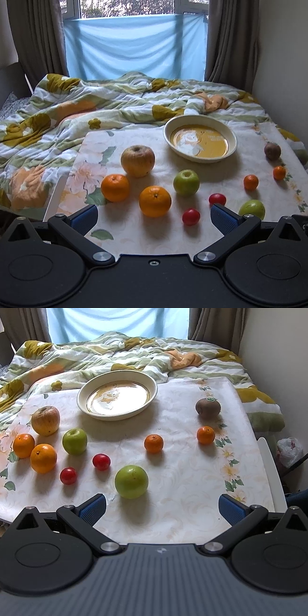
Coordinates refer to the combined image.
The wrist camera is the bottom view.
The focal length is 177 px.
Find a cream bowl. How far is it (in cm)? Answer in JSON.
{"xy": [117, 394], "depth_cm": 42.8}
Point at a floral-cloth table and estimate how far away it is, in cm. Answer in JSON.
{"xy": [182, 516], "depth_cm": 26.4}
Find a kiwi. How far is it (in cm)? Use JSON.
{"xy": [207, 408], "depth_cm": 36.7}
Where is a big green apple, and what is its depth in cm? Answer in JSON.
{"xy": [131, 481], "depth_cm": 25.3}
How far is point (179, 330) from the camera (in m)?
1.33
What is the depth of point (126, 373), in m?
0.46
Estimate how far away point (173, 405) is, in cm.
41.6
